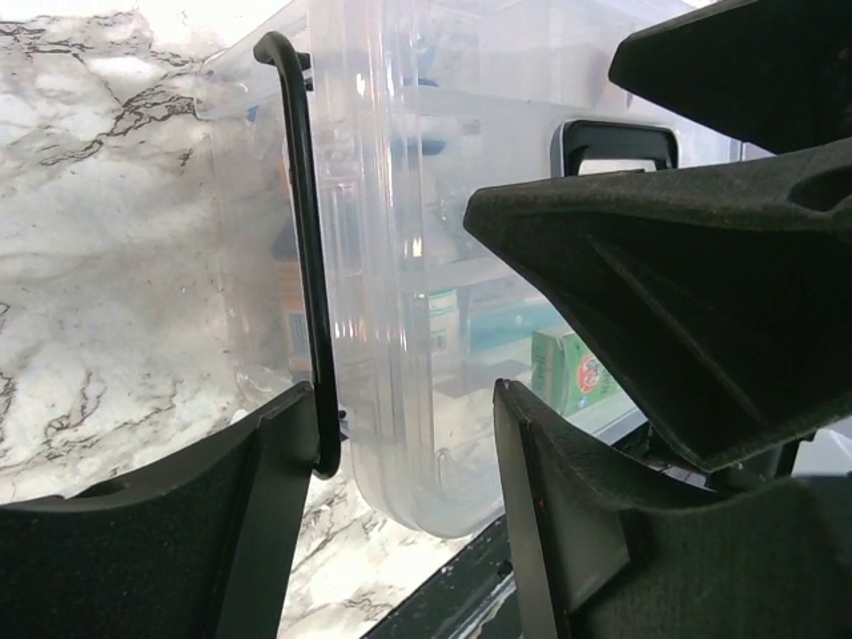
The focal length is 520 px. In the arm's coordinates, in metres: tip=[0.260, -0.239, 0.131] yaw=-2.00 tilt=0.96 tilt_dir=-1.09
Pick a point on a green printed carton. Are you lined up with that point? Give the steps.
Green printed carton: pixel (569, 378)
Going straight down, the gripper lands at: (405, 391)
Gap right in the picture ≈ 0.075 m
Gap up in the picture ≈ -0.010 m, after correcting for the viewing angle (in raw pixels, the point is above the landing spot)
Picture right, in the arm's axes = (cos(yaw), sin(yaw)) = (cos(-2.00), sin(-2.00)) = (-0.416, -0.909)
Picture up, in the arm's axes = (-sin(yaw), cos(yaw)) = (0.909, -0.416)
Move = gap right * picture right + gap up * picture up = 0.075 * (-0.416, -0.909) + (-0.010) * (0.909, -0.416) = (-0.040, -0.064) m
New position = tip + move = (0.260, -0.239) + (-0.040, -0.064) = (0.220, -0.303) m
Distance to move = sqrt((-0.040)^2 + (-0.064)^2) = 0.075 m
Lined up (within 0.02 m)? 0.075 >= 0.02, so no
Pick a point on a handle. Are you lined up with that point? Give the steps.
Handle: pixel (273, 52)
Going straight down, the gripper lands at: (405, 391)
Gap right in the picture ≈ -0.036 m
Gap up in the picture ≈ 0.084 m
Picture right, in the arm's axes = (cos(yaw), sin(yaw)) = (cos(-2.00), sin(-2.00)) = (-0.416, -0.909)
Picture up, in the arm's axes = (-sin(yaw), cos(yaw)) = (0.909, -0.416)
Move = gap right * picture right + gap up * picture up = -0.036 * (-0.416, -0.909) + 0.084 * (0.909, -0.416) = (0.091, -0.002) m
New position = tip + move = (0.260, -0.239) + (0.091, -0.002) = (0.351, -0.241) m
Distance to move = sqrt(0.091^2 + (-0.002)^2) = 0.091 m
Lined up (within 0.02 m)? 0.091 >= 0.02, so no
